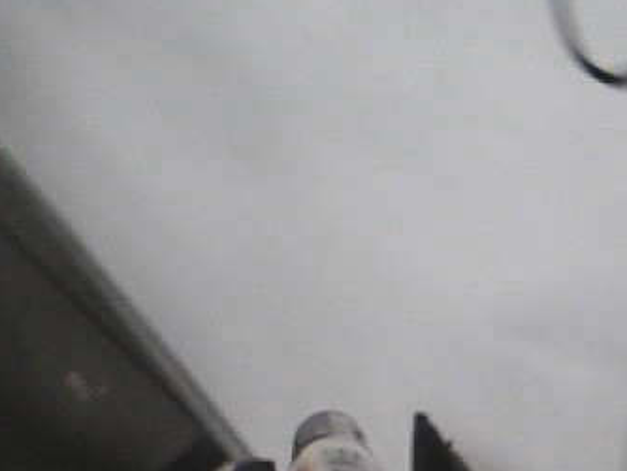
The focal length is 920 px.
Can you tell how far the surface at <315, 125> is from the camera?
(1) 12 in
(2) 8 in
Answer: 1
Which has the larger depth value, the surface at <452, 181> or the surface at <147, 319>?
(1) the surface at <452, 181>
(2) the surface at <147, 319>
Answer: 2
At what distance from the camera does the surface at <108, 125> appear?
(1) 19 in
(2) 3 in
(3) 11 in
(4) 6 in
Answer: 1
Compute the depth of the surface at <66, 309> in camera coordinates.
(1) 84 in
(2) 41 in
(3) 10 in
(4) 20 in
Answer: 2
